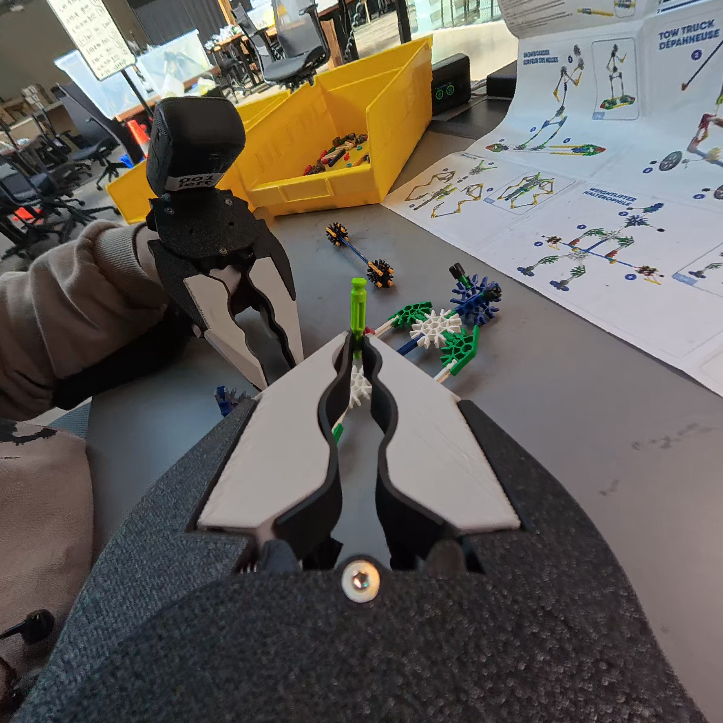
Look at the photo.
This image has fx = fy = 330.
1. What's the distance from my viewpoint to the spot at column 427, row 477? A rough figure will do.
Around 0.07 m.
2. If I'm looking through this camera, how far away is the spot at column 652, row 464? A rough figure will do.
About 0.16 m.
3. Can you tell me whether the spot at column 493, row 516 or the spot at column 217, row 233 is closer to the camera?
The spot at column 493, row 516 is nearer the lens.
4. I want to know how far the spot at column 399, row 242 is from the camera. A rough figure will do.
It's 0.36 m away.
